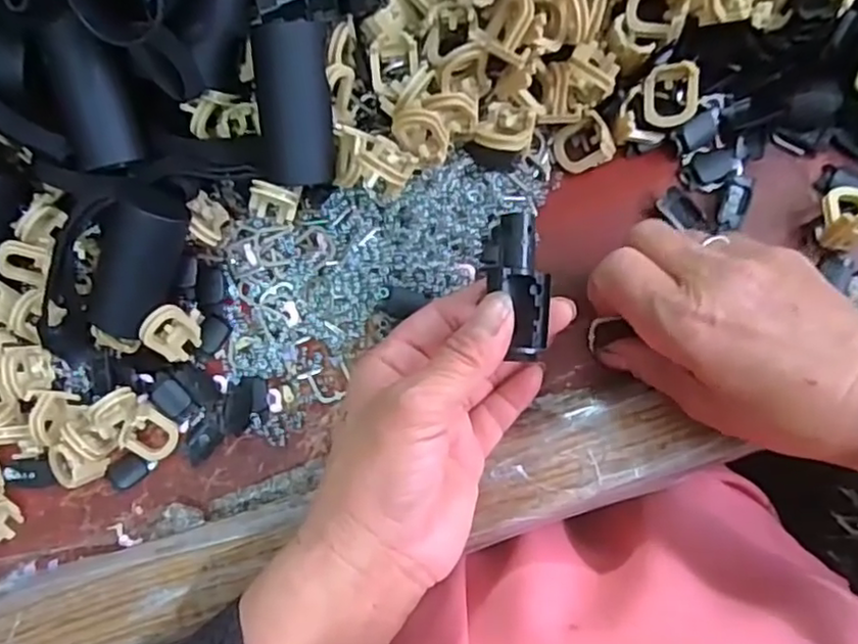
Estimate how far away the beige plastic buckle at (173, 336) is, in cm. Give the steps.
Opposite edges: (148, 315), (198, 347)
Real size ~ 2.7 cm
Apparent size = sqrt((198 - 148)**2 + (347 - 315)**2) = 59 px
Focal length ~ 660 px
Depth = focal length * real size / apparent size = 660 * 2.7 / 59 = 30.2 cm
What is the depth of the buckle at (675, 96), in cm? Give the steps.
Opposite edges: (670, 63), (670, 129)
Real size ~ 2.8 cm
Apparent size = 129 - 63 = 66 px
Depth = focal length * real size / apparent size = 660 * 2.8 / 66 = 28.0 cm
